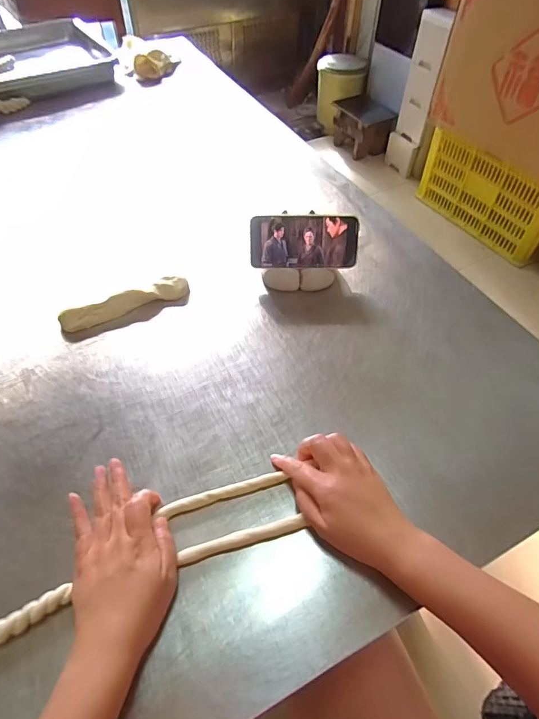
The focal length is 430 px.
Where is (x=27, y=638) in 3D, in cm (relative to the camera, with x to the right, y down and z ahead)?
(-20.1, 23.2, 35.2)

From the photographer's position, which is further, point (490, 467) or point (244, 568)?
point (490, 467)

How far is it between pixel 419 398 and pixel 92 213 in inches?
26.12

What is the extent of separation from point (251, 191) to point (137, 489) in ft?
2.026

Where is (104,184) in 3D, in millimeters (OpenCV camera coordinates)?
(-333, -353, 870)

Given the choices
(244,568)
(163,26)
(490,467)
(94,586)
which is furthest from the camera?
(163,26)

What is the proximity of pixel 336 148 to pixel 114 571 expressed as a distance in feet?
7.698

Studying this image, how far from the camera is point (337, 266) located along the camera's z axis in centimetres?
62.4

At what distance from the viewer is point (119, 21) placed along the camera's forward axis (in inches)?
60.27

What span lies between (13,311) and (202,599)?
0.457m

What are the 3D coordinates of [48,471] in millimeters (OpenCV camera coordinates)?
(-229, 117, 443)

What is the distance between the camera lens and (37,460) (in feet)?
1.476

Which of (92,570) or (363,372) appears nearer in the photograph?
(92,570)

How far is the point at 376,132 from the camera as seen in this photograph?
2.076m

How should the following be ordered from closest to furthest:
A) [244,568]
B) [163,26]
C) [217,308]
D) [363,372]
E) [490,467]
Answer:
[244,568] < [490,467] < [363,372] < [217,308] < [163,26]

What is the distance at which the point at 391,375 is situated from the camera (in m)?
0.526

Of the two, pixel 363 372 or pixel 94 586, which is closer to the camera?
pixel 94 586

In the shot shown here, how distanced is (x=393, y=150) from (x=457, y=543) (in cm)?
212.4

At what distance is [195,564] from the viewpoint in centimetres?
39.2

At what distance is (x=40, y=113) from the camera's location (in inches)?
40.40

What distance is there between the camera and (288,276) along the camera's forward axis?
24.14 inches

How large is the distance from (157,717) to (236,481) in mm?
197

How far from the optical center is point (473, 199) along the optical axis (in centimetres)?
173.5
